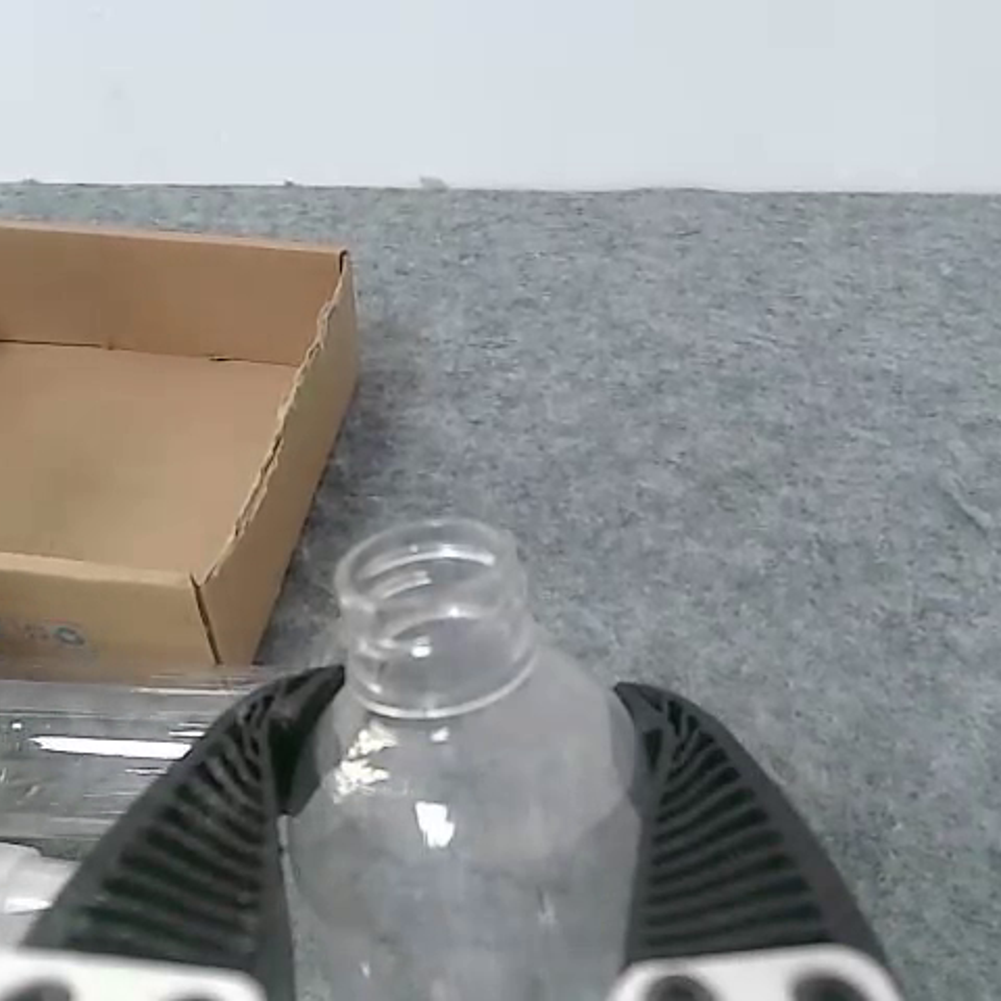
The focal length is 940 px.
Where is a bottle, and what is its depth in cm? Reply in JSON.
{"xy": [466, 822], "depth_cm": 10.3}
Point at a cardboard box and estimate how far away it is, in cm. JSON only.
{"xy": [86, 418], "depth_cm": 34.8}
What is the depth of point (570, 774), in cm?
10.6
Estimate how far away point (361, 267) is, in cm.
41.8
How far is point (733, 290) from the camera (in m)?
0.407
